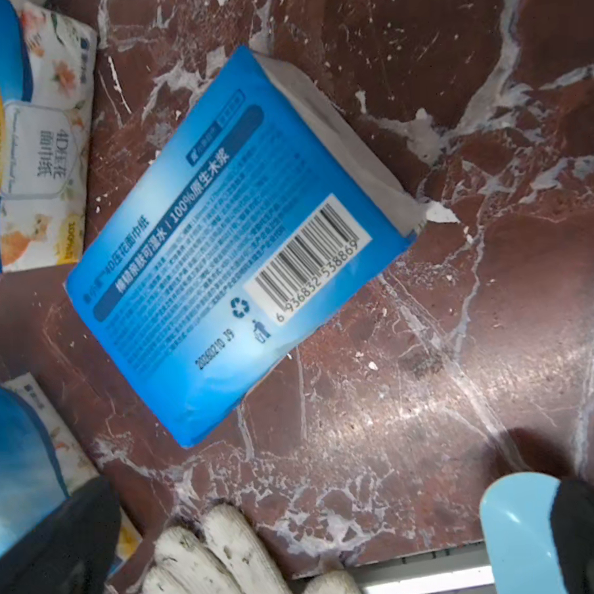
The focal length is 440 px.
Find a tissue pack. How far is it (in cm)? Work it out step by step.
Position in the image: (265, 217)
Edge pixels: (153, 163), (311, 332)
Apparent span = sqrt((311 - 153)^2 + (332 - 163)^2) = 231 px
Real span: about 8.6 cm
Depth = focal length * real span / apparent span = 440 * 8.6 / 231 = 16.4 cm
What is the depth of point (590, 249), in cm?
19.0
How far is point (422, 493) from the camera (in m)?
0.23
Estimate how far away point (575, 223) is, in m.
0.19
